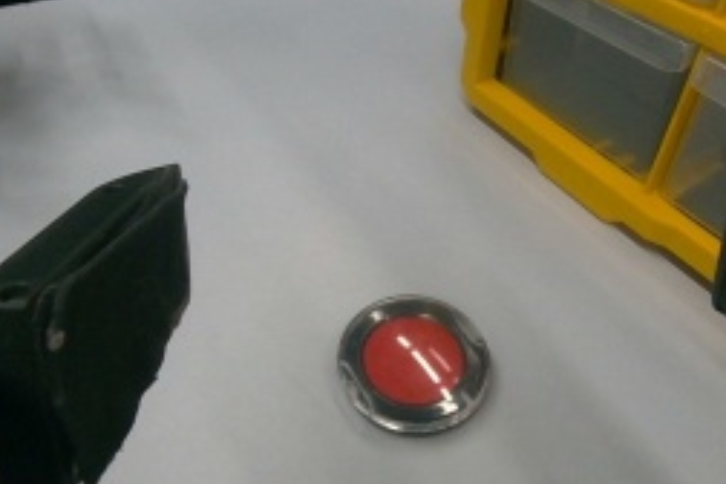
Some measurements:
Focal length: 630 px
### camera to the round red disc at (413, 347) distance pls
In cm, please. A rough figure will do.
26 centimeters

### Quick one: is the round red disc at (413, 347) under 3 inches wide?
Yes

